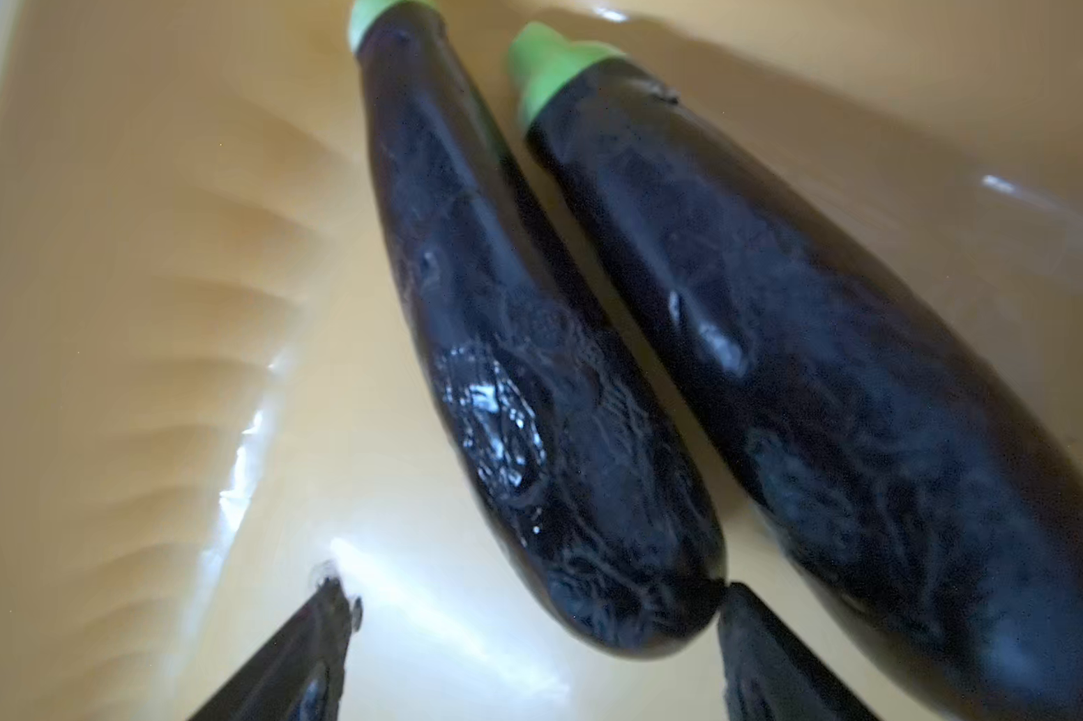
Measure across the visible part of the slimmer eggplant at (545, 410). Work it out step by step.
Real size ≈ 11.7 cm
Opposite edges: (359, 72), (677, 648)
Size in the image = √((677 - 359)² + (648 - 72)²) = 658 px
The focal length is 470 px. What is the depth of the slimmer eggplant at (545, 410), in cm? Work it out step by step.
Depth = focal length · real size / size in the image = 470 · 11.7 / 658 = 8.4 cm
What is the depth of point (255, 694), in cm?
6.7
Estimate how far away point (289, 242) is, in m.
0.128
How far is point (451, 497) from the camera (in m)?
0.133
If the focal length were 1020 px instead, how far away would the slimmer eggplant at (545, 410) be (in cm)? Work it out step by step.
Depth = focal length · real size / size in the image = 1020 · 11.7 / 658 = 18.1 cm
